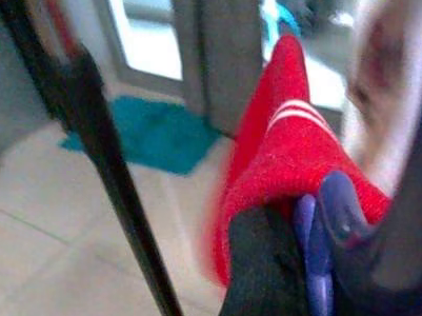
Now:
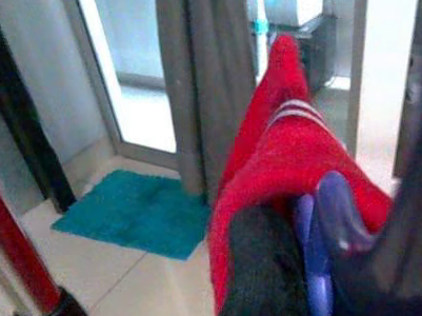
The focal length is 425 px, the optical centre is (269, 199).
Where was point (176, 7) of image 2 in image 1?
out of view
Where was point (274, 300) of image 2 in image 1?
on the gripper
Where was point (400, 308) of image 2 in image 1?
on the gripper
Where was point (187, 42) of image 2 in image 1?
out of view
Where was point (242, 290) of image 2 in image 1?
on the gripper
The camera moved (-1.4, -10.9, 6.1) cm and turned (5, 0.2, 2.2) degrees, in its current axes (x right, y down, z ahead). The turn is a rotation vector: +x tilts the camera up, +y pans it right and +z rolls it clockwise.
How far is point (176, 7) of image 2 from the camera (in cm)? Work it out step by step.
Match in image 1: out of view, so can't triangulate
Depth by eye ≈ 84.2 cm
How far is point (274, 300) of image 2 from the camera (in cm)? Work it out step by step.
Match in image 1: it moves with the camera, so can't triangulate
Depth by eye ≈ 6.2 cm
